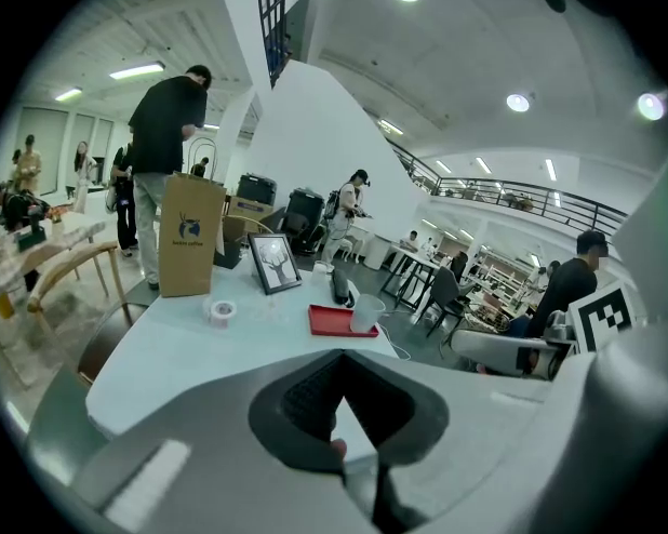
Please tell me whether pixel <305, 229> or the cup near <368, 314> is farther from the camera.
Pixel <305, 229> is further.
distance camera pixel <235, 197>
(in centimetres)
Approximately 204.1 cm.
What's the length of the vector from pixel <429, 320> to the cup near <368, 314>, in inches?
Estimated: 89.8 in.
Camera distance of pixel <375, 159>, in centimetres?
Pixel <375, 159> sits about 294.0 cm away.
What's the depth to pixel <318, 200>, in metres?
Around 2.425 m.
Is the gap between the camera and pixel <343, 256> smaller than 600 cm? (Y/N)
Y
